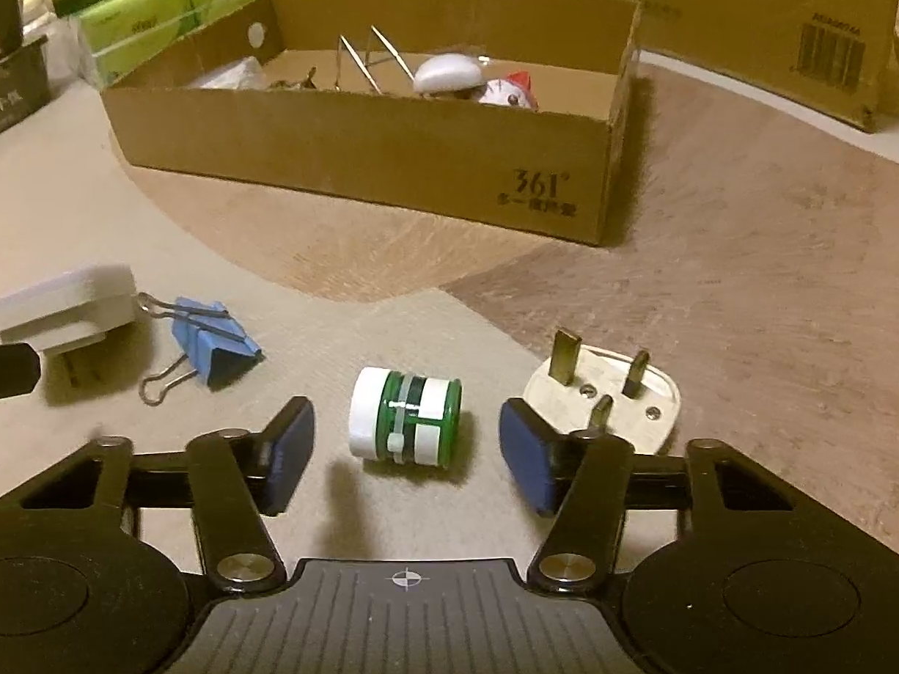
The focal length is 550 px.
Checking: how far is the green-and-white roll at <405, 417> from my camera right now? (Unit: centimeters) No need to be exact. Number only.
17
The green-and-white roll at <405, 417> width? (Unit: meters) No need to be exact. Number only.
0.03
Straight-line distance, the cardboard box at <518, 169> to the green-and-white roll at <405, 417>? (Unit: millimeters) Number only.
130
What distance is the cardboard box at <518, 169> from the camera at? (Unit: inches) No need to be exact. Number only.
10
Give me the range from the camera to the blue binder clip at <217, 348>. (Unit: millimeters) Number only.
208
